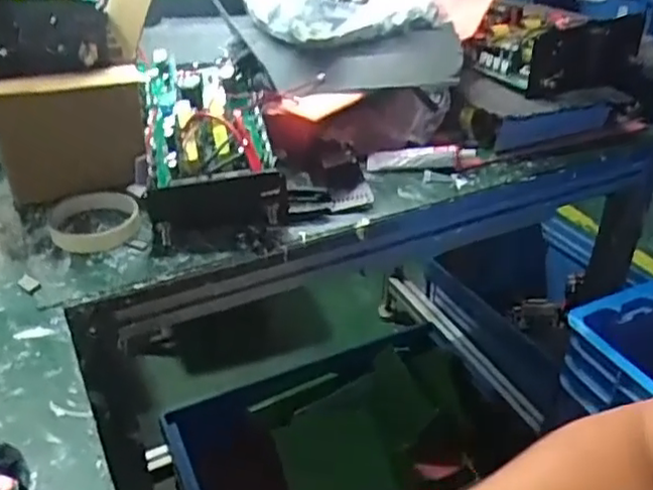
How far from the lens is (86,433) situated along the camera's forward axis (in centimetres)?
45.4

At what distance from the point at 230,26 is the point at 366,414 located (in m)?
0.665

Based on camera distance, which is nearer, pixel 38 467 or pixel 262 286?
pixel 38 467

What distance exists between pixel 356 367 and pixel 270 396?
0.506 feet

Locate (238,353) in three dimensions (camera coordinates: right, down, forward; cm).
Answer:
(-19.8, 24.4, 150.3)

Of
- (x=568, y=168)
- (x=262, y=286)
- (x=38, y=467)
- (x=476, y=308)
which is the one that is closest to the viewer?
(x=38, y=467)

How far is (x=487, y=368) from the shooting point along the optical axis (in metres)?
1.242

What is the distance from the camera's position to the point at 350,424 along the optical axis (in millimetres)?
1117

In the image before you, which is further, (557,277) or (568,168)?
(557,277)

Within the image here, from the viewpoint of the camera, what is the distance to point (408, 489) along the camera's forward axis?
1.088 m

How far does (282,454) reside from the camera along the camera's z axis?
1080 mm

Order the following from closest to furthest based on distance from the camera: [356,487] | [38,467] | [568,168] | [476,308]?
1. [38,467]
2. [568,168]
3. [356,487]
4. [476,308]

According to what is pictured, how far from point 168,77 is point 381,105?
0.244 meters

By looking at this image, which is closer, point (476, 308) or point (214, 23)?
point (214, 23)

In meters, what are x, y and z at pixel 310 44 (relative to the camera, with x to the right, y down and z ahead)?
(-0.019, -0.237, 0.792)

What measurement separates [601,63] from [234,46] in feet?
1.555

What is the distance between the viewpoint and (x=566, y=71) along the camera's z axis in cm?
84.3

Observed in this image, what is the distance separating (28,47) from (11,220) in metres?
0.175

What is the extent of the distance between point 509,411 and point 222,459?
0.494 m

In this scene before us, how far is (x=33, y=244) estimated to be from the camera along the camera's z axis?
0.637m

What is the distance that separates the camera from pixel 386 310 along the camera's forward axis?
161.3 centimetres

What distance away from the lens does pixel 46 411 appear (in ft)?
1.543

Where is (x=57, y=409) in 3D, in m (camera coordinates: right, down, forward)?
(-0.191, 0.117, 0.473)
